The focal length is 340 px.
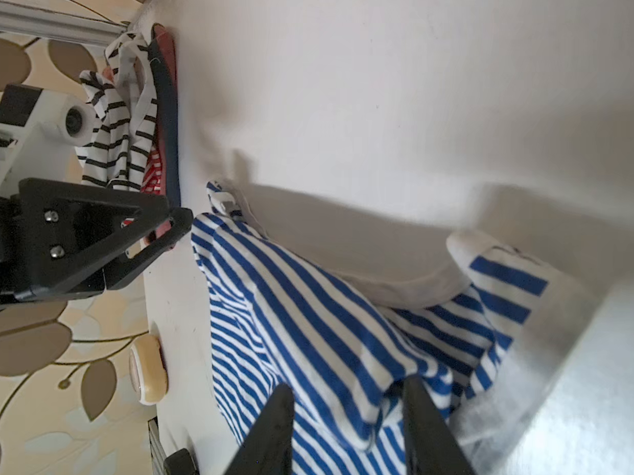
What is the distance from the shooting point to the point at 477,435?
122mm

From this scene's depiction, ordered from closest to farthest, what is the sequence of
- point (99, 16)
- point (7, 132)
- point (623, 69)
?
point (623, 69), point (7, 132), point (99, 16)

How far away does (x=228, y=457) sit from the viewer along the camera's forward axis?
0.405 metres

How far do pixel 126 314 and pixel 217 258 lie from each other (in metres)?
0.650

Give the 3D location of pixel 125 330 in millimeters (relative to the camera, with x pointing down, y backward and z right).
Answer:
(177, -754, -392)

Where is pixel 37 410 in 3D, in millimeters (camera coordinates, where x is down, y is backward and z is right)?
(291, -688, -507)

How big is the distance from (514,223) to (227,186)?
20.9 centimetres

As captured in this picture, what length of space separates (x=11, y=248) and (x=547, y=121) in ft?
0.982

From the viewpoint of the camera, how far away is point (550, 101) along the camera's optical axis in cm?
9.7

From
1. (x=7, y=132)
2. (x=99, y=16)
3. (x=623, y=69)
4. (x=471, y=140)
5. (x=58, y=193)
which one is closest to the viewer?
(x=623, y=69)

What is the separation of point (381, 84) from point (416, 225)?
5.9 cm

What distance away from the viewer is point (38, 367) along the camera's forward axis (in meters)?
0.677

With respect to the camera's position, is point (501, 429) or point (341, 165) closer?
point (501, 429)

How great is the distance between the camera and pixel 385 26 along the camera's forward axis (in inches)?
5.38

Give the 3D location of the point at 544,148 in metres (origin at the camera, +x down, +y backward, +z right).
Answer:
(-0.026, -0.100, 0.071)

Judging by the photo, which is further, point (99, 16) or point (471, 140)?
point (99, 16)

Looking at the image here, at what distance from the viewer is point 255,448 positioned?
75 mm

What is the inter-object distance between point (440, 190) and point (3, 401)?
0.837 metres

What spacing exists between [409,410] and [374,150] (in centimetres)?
10.1

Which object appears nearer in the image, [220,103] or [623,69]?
[623,69]

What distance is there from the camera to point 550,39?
9.3cm

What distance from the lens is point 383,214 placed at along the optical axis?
0.154m

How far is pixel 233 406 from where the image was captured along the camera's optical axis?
29.5cm
